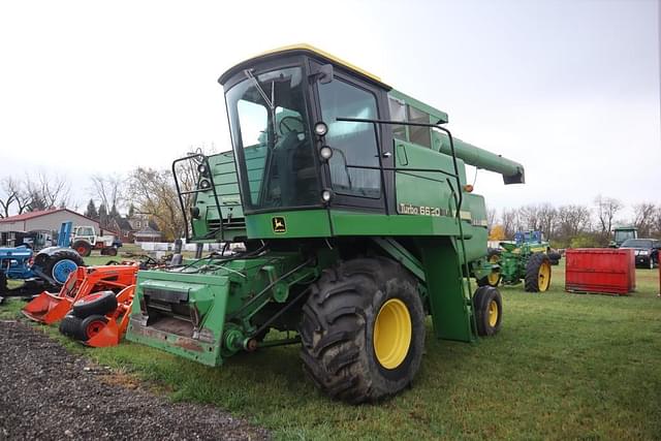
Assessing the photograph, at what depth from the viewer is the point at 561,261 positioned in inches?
1404

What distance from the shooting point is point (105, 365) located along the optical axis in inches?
197

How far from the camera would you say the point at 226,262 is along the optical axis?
4.44 meters

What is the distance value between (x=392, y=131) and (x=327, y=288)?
211 cm

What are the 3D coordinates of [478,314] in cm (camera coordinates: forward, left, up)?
(640, -214, -136)

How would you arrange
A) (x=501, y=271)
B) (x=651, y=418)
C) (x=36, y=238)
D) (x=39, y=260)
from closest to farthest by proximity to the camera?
(x=651, y=418) → (x=39, y=260) → (x=501, y=271) → (x=36, y=238)

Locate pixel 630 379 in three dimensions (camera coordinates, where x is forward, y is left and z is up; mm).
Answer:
(4590, -3101, -1644)

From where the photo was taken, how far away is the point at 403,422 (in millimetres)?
3496

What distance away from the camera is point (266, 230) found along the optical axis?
429cm

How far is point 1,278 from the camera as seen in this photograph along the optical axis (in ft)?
34.5

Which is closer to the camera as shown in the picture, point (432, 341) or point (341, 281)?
point (341, 281)

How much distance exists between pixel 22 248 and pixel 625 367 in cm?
1344

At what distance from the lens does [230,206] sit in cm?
654

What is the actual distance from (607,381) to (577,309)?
5525 millimetres

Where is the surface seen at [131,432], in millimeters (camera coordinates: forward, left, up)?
(3283, 1470, -1565)

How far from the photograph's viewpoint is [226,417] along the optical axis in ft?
11.7

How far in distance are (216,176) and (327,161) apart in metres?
3.83

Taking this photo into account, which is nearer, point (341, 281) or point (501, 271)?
point (341, 281)

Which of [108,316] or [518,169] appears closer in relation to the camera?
[108,316]

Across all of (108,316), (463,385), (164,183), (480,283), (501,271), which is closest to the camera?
(463,385)

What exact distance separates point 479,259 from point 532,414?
401 cm

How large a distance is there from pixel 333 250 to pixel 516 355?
283 centimetres

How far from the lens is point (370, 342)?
375cm
